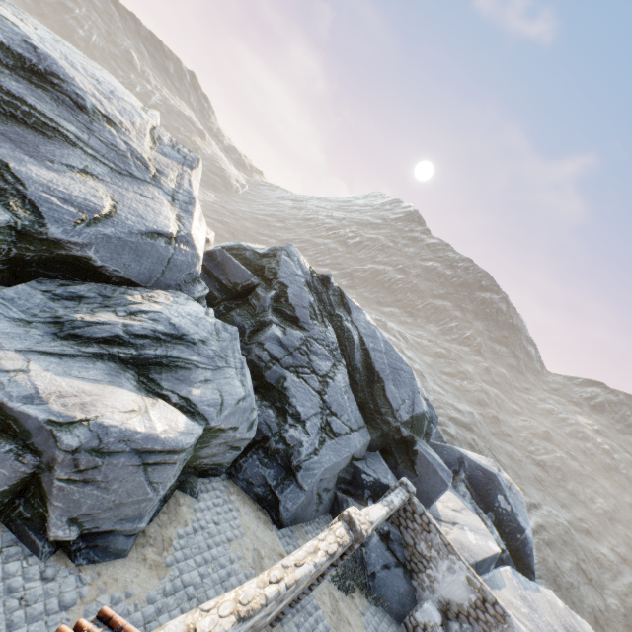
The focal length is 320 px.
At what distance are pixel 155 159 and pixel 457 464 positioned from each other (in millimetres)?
23401

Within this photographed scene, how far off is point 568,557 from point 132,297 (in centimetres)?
4625

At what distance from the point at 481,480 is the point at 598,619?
23.6 metres

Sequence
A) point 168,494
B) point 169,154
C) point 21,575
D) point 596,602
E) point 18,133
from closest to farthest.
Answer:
point 21,575 < point 168,494 < point 18,133 < point 169,154 < point 596,602

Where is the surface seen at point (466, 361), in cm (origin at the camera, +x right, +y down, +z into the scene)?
(3294, 1004, 6912)

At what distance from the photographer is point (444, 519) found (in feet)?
48.4

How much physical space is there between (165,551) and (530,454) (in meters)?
59.8

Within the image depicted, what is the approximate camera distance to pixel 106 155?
35.0ft

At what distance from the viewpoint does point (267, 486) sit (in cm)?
1055

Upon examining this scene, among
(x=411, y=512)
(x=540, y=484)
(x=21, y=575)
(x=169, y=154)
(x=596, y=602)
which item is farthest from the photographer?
(x=540, y=484)

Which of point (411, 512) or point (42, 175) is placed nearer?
point (42, 175)

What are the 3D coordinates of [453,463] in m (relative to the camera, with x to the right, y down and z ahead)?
(8.85, 9.48, 20.30)

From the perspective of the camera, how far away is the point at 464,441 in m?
38.0

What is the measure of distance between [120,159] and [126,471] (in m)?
10.3

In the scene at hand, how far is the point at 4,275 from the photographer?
26.0ft

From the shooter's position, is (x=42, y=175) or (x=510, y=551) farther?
(x=510, y=551)

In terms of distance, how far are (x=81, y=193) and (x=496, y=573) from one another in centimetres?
2117

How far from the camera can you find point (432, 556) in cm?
1166

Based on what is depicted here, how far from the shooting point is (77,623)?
2980 mm

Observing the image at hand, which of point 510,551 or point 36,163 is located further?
point 510,551

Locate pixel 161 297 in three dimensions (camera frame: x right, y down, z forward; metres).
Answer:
(-4.97, -0.59, 10.17)

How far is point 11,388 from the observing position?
5.62 metres

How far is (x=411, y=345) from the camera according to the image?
6128 centimetres
